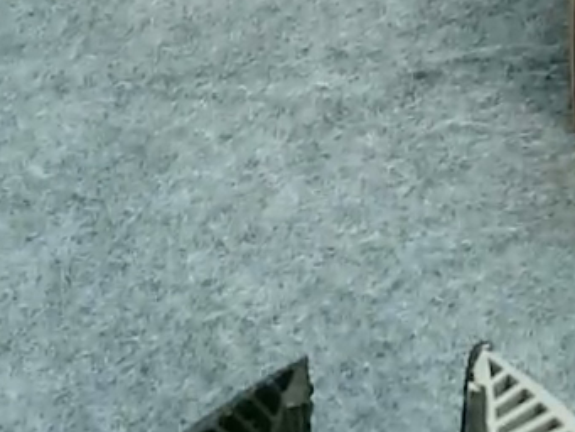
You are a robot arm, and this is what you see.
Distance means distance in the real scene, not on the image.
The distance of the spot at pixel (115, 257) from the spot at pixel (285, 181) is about 4.9 cm.
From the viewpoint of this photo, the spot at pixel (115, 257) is 20.1 cm away.
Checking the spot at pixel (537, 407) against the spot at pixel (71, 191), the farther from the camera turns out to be the spot at pixel (71, 191).
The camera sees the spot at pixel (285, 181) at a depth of 19.2 cm.
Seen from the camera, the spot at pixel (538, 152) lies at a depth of 17.1 cm.
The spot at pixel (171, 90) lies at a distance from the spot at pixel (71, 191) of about 3.9 cm.
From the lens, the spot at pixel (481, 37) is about 18.9 cm away.
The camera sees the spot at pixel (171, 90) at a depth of 21.8 cm.
